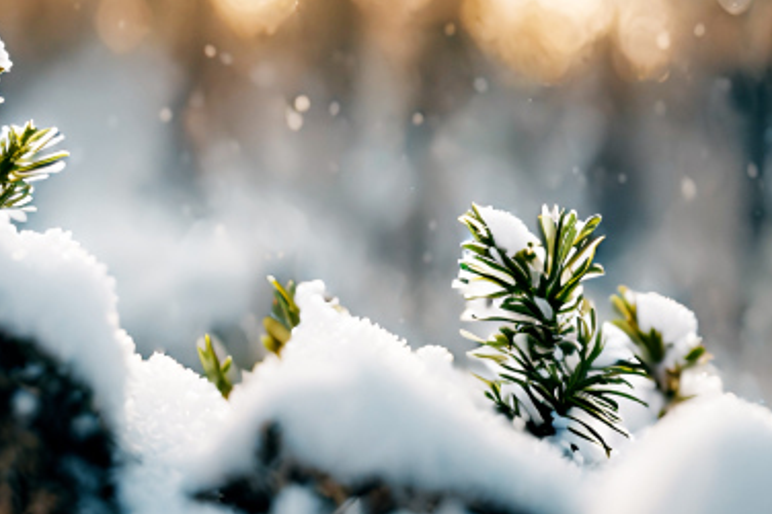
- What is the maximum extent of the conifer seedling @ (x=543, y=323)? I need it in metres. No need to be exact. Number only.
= 0.08
